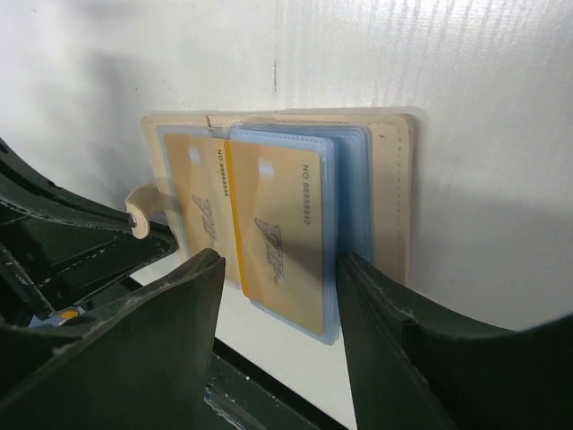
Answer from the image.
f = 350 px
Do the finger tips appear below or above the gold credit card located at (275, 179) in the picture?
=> Below
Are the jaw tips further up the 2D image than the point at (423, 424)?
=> Yes
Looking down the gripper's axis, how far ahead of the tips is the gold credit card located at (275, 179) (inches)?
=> About 0.9 in
